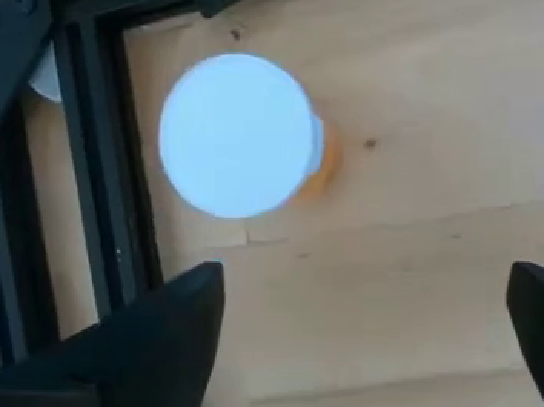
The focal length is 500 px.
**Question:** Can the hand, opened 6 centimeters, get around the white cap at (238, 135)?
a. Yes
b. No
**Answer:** a

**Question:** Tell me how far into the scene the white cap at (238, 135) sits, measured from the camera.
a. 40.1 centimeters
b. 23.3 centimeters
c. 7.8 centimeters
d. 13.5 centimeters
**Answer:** d

